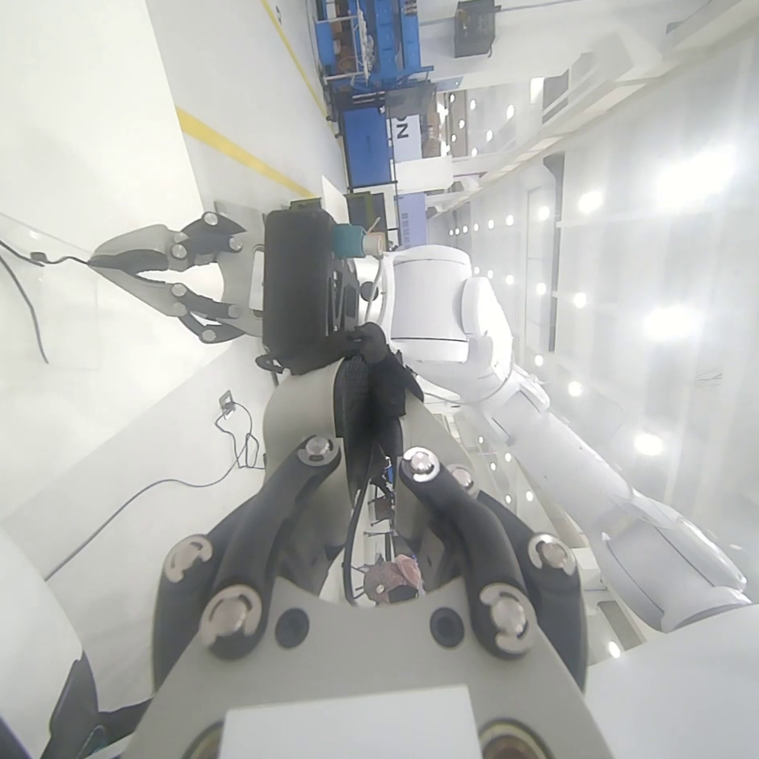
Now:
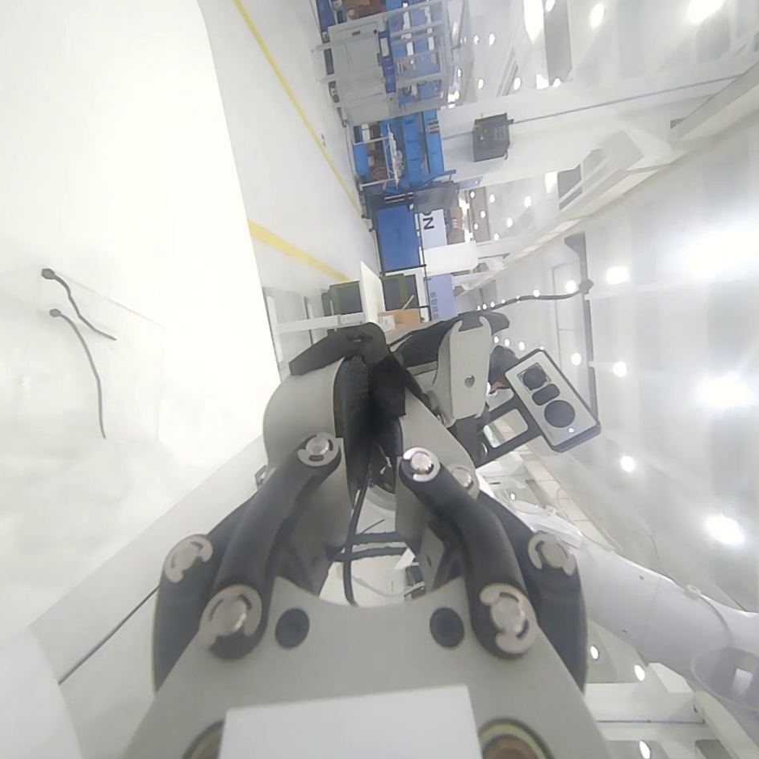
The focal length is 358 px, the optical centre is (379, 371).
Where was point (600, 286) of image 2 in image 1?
[573, 213]
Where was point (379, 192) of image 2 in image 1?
[347, 89]
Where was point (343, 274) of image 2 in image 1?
[306, 188]
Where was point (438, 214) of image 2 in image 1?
[413, 120]
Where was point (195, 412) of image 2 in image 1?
[141, 338]
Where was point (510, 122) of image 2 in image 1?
[497, 9]
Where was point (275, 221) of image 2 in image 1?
[226, 121]
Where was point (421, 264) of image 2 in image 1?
[392, 180]
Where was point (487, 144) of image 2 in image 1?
[470, 35]
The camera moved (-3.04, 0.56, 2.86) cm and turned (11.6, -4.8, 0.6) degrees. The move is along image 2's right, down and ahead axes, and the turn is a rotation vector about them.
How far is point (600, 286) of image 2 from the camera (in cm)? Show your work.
Same point in image 1: (573, 213)
Lens distortion: small
Without the rotation = (573, 213) rotated by (-11.6, 4.8, -0.6) degrees = (598, 286)
Parallax in x = 598 - 600 = -2 px, too small to triangulate
Depth: about 555.3 cm
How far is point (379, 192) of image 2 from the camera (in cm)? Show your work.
Same point in image 1: (347, 89)
Lens distortion: small
Without the rotation = (347, 89) rotated by (-11.6, 4.8, -0.6) degrees = (377, 192)
Parallax in x = 377 - 379 = -2 px, too small to triangulate
Depth: about 566.8 cm
